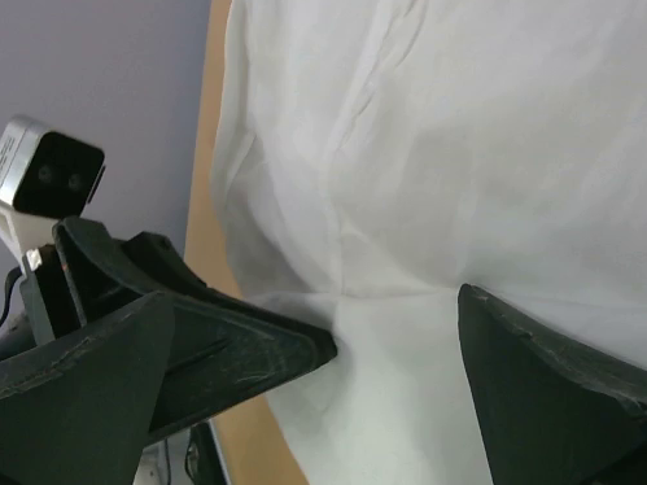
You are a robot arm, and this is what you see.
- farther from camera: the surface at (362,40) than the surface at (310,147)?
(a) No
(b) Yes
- (a) No
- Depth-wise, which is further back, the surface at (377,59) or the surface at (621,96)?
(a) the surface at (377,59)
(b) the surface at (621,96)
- (a) the surface at (377,59)
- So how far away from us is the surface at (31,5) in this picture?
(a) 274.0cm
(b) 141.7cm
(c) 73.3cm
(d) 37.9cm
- (d) 37.9cm
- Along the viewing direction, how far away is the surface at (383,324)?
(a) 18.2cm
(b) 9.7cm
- (a) 18.2cm
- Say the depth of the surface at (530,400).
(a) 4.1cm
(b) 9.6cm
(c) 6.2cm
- (b) 9.6cm
